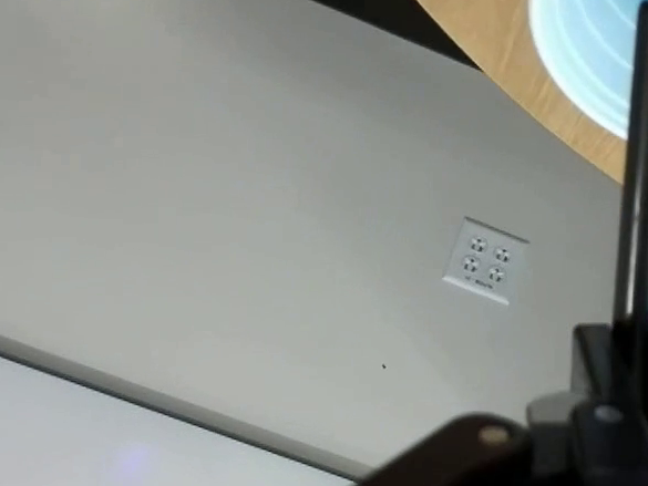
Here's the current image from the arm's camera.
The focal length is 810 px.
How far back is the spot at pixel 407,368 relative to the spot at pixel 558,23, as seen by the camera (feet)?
My estimate is 4 ft.
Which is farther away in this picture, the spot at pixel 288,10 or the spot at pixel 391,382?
The spot at pixel 288,10 sits farther back.
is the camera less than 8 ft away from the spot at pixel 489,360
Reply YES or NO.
YES
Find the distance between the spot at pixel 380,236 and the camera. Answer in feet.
It's roughly 4 ft from the lens.
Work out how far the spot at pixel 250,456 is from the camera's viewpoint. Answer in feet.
Roughly 4 ft from the viewpoint.
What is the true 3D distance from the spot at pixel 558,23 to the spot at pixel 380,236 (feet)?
I'd say 4 ft.
